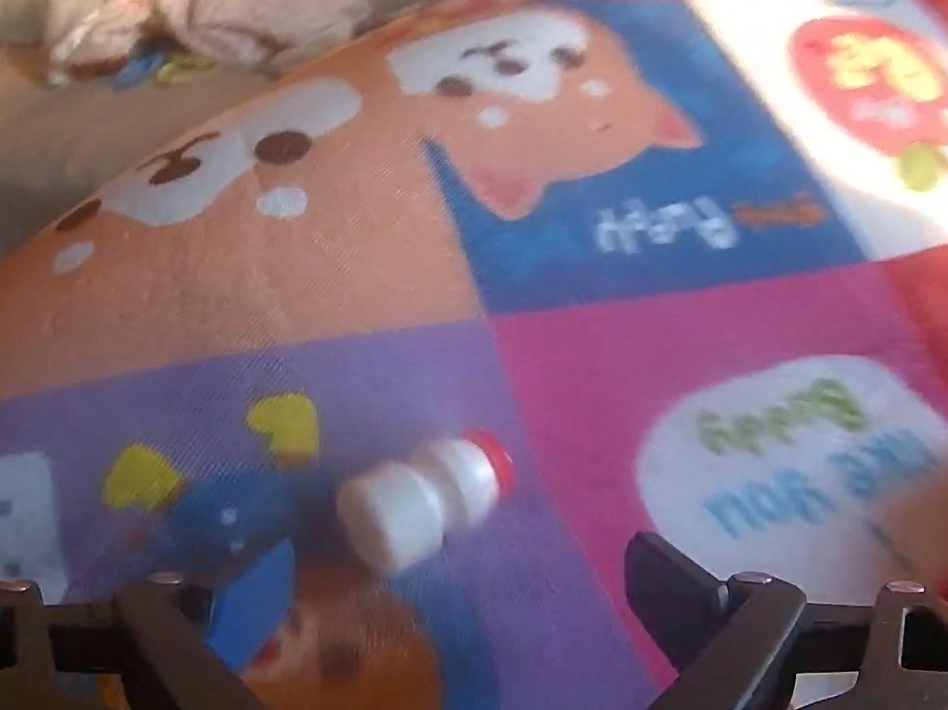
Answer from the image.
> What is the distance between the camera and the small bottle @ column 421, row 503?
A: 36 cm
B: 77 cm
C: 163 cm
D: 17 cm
D
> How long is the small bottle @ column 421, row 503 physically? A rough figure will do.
4 cm
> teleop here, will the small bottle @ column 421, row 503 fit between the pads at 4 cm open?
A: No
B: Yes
B
